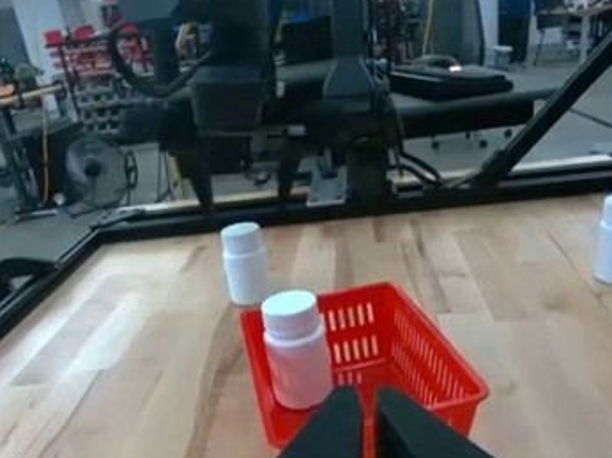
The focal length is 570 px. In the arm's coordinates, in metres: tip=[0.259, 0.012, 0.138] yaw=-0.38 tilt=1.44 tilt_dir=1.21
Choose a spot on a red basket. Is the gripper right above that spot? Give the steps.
Red basket: at (390, 347)
Spot straight below the gripper: below the image
Gap right in the image ~ 0.024 m
Gap up in the image ~ 0.276 m
Image right, in the arm's axes = (cos(yaw), sin(yaw)) = (cos(-0.38), sin(-0.38)) = (0.929, -0.371)
Image up, in the arm's axes = (-sin(yaw), cos(yaw)) = (0.371, 0.929)
Move = gap right * image right + gap up * image up = 0.024 * (0.929, -0.371) + 0.276 * (0.371, 0.929) = (0.125, 0.248) m
New position = tip + move = (0.259, 0.012) + (0.125, 0.248) = (0.384, 0.260) m
Length of the move = sqrt(0.125**2 + 0.248**2) = 0.278 m
Lined up (within 0.02 m)? 0.278 >= 0.02, so no
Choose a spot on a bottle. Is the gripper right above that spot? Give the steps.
Bottle: at (299, 365)
Spot straight below the gripper: below the image
Gap right in the image ~ -0.037 m
Gap up in the image ~ 0.225 m
Image right, in the arm's axes = (cos(yaw), sin(yaw)) = (cos(-0.38), sin(-0.38)) = (0.929, -0.371)
Image up, in the arm's axes = (-sin(yaw), cos(yaw)) = (0.371, 0.929)
Move = gap right * image right + gap up * image up = -0.037 * (0.929, -0.371) + 0.225 * (0.371, 0.929) = (0.049, 0.223) m
New position = tip + move = (0.259, 0.012) + (0.049, 0.223) = (0.308, 0.235) m
Length of the move = sqrt(0.049**2 + 0.223**2) = 0.228 m
Lined up (within 0.02 m)? 0.228 >= 0.02, so no
